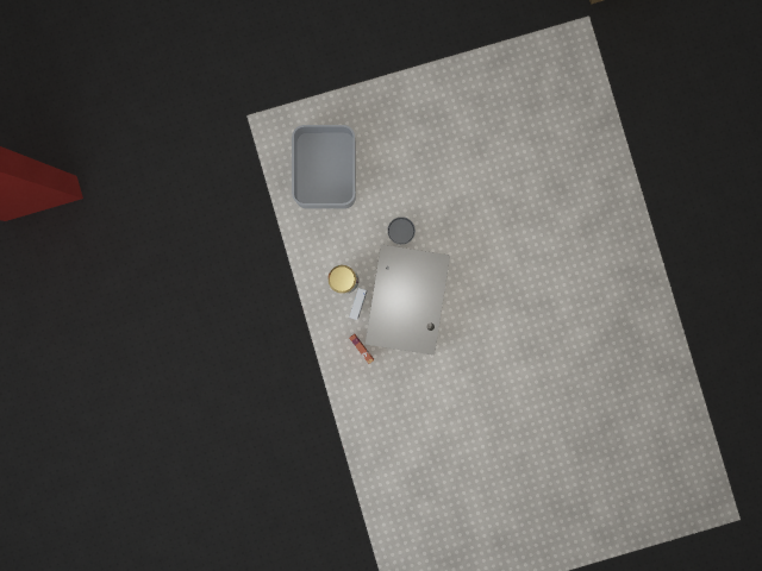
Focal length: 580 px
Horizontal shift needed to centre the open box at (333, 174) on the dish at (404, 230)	8.0 inches
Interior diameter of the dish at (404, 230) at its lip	2.1 inches
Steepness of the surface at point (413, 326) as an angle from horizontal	0 degrees
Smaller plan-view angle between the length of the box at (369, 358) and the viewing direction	36 degrees
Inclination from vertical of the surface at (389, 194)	90 degrees
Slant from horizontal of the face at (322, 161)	0 degrees
